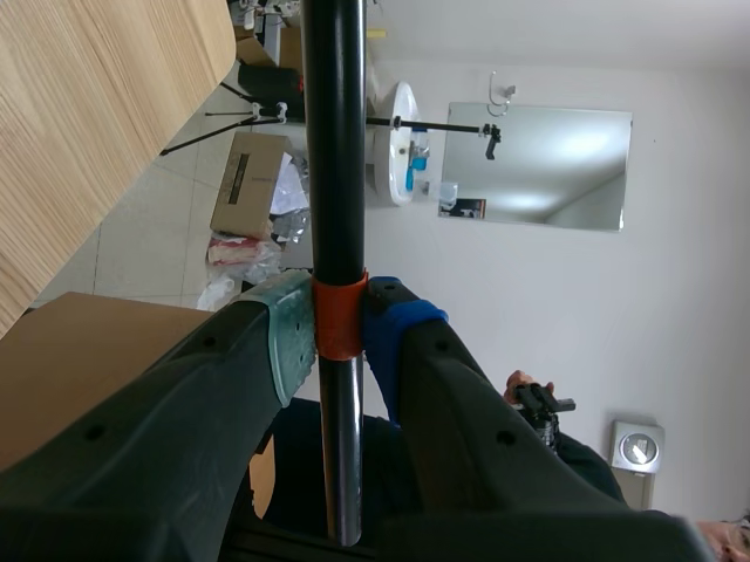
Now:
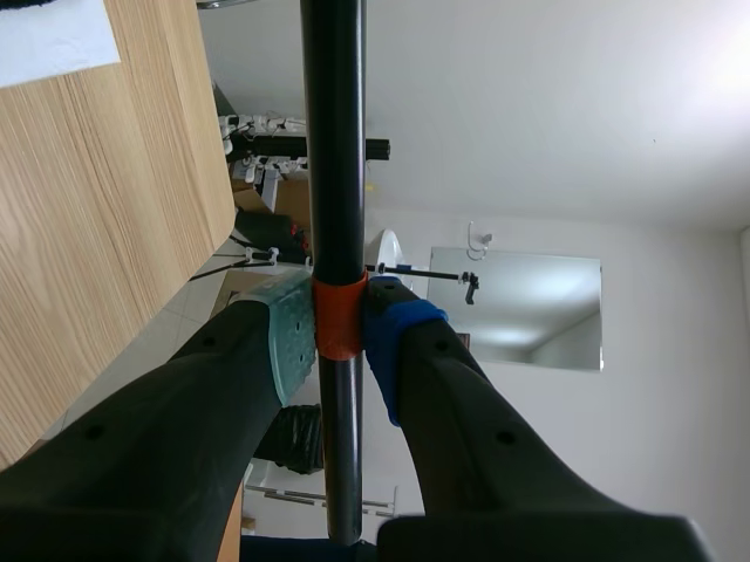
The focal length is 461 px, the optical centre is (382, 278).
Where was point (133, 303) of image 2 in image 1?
[135, 135]
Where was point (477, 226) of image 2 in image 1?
[500, 77]
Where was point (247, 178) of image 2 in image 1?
[247, 24]
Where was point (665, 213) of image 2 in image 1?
[713, 58]
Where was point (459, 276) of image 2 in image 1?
[480, 129]
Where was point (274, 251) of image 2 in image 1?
[283, 106]
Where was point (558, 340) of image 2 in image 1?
[578, 203]
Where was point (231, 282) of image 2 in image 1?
[240, 145]
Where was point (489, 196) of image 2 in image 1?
[515, 41]
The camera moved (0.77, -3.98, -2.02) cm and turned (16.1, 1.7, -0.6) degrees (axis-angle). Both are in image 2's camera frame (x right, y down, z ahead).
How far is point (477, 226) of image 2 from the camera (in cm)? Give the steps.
Same point in image 1: (500, 77)
Lens distortion: small
Without the rotation = (500, 77) rotated by (-16.1, -1.7, 0.6) degrees = (478, 220)
Shift in y = 220 - 226 = -6 px, too small to triangulate
Depth: about 261.5 cm
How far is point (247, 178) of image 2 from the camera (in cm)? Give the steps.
Same point in image 1: (247, 24)
Lens distortion: small
Without the rotation = (247, 24) rotated by (-16.1, -1.7, 0.6) degrees = (248, 171)
Shift in y = 171 - 178 = -7 px, too small to triangulate
Depth: about 203.4 cm
